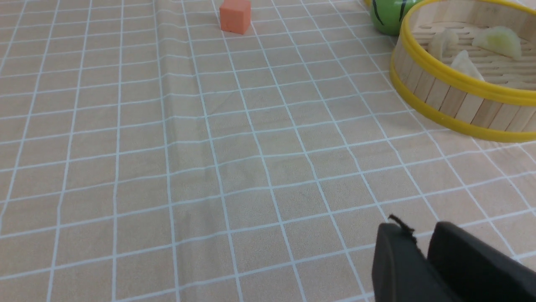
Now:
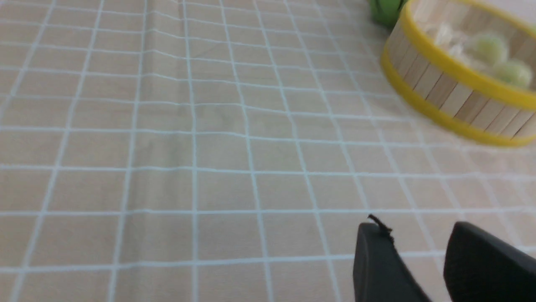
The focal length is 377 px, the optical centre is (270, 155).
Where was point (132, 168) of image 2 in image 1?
[176, 243]
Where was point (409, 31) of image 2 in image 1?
[410, 49]
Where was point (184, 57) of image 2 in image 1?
[202, 116]
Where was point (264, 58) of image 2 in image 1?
[276, 99]
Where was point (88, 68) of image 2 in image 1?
[121, 148]
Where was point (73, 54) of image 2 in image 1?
[106, 137]
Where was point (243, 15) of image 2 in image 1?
[249, 56]
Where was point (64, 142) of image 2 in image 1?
[115, 229]
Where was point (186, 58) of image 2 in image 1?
[205, 116]
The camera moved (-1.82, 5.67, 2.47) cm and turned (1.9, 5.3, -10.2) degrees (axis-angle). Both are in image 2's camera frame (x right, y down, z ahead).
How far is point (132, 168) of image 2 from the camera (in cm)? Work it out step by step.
Match in image 1: (176, 243)
Lens distortion: small
Corrected for the turn = (176, 243) rotated by (-1.9, -5.3, 10.2) degrees = (121, 237)
Shift in y = 237 - 168 = 69 px
Pixels from centre = 237 - 155 = 82 px
Depth = (focal length * move down - pixels from centre * move ahead) / shift = (377 * 5.67 - 82 * 2.47) / 69 = (2137.59 - 202.54) / 69 = 1935.05 / 69 = 28.0 cm
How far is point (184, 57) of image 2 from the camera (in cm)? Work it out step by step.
Match in image 1: (202, 116)
Lens distortion: small
Corrected for the turn = (202, 116) rotated by (-1.9, -5.3, 10.2) degrees = (173, 113)
Shift in y = 113 - 57 = 56 px
Pixels from centre = 113 - 155 = -42 px
Depth = (focal length * move down - pixels from centre * move ahead) / shift = (377 * 5.67 - (-42) * 2.47) / 56 = (2137.59 - (-103.74)) / 56 = 2241.33 / 56 = 40.0 cm
